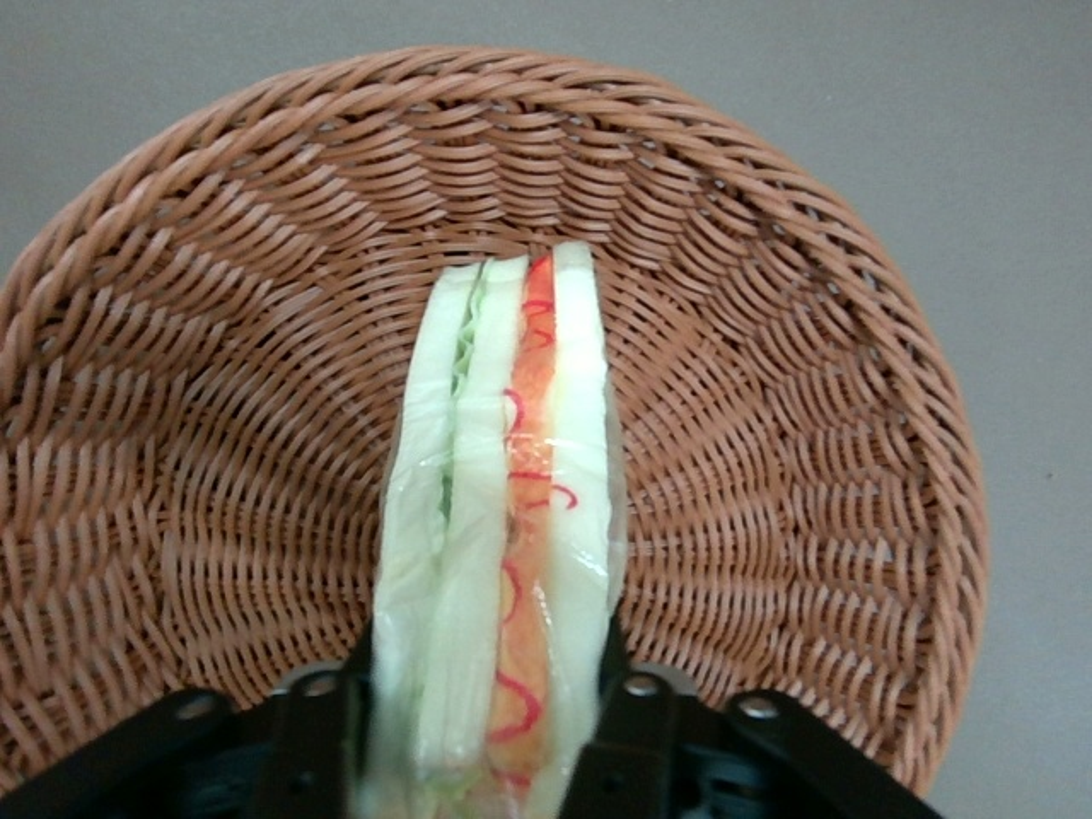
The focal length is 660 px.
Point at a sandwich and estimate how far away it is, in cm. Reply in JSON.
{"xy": [504, 495], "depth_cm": 14.2}
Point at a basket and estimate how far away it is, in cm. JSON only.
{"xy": [188, 429], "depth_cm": 21.5}
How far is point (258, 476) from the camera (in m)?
0.22
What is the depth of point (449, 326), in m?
0.18
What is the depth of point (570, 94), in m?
0.17
